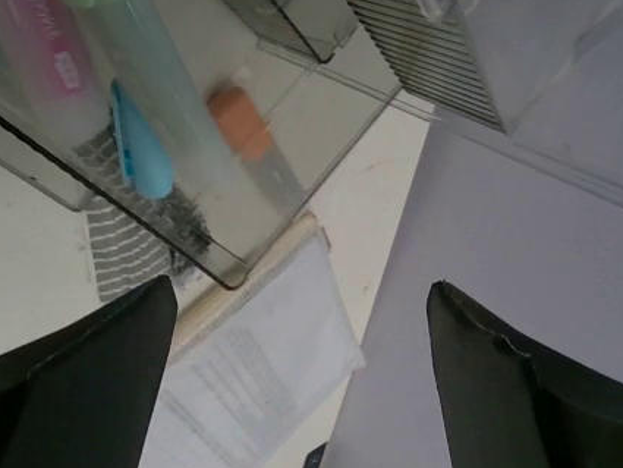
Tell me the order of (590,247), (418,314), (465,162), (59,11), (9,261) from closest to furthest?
(59,11) < (9,261) < (590,247) < (465,162) < (418,314)

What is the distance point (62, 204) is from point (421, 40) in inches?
7.24

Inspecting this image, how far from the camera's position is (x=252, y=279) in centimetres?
39.8

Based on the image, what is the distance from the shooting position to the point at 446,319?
0.130 metres

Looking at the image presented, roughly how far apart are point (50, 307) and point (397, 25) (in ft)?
0.731

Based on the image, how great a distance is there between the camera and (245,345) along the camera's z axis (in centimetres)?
42.9

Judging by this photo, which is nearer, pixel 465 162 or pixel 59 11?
pixel 59 11

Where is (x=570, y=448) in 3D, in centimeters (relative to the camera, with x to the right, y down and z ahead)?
(3.0, 2.5, 6.5)

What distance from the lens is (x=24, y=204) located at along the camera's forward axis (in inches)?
10.26

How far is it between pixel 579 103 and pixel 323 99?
0.226 metres

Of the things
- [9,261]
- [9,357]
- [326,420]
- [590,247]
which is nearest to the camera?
[9,357]

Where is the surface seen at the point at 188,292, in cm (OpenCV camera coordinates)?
(-7.7, 3.7, 36.5)

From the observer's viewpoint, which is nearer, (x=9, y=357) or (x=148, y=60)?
(x=9, y=357)

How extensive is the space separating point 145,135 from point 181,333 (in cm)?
19.8

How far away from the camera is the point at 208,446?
1.516 feet

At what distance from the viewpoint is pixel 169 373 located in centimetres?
38.2

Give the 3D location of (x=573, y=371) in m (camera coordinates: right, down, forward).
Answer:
(0.040, 0.021, 0.086)

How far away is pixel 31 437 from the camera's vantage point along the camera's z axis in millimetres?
79

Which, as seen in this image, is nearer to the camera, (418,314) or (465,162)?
(465,162)

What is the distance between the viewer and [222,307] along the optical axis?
38.6 centimetres

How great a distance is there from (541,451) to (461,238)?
42.8 cm

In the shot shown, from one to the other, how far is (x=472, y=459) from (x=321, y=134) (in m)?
0.179

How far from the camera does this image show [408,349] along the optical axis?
1.810 ft
